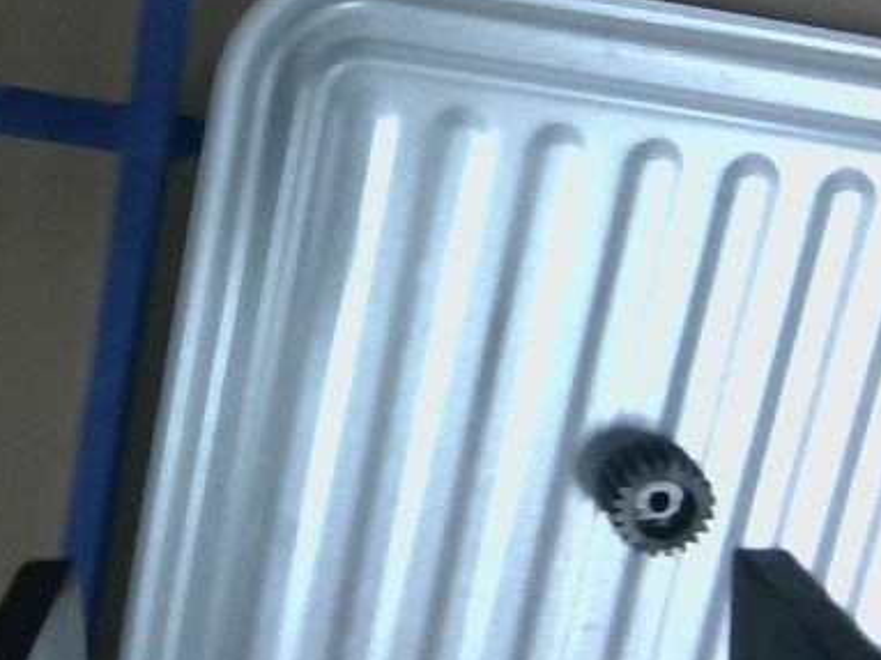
**Question:** In this picture, how far from the camera is the ribbed metal tray located at <511, 217>? Give it in inches.
**Answer:** 8.6

**Question:** Relative to where the hand is now, is the ribbed metal tray located at <511, 217> left or right?
**Answer:** right

